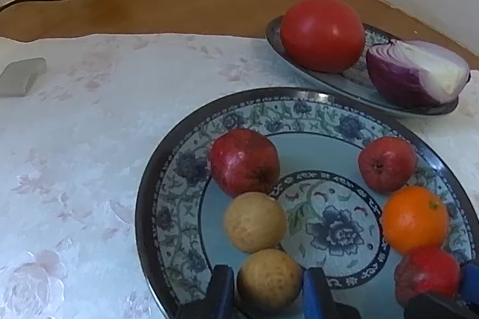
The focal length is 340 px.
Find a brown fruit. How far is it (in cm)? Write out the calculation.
Pixel: (269, 280)
Edges: (266, 312), (272, 248)
Span in pixels = √((272 − 266)² + (312 − 248)²) = 64 px
Real span ≈ 2.4 cm
Depth = focal length × real span / span in pixels = 340 × 2.4 / 64 = 12.8 cm
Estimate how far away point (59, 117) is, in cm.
18.0
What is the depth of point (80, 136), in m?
0.173
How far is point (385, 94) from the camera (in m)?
0.226
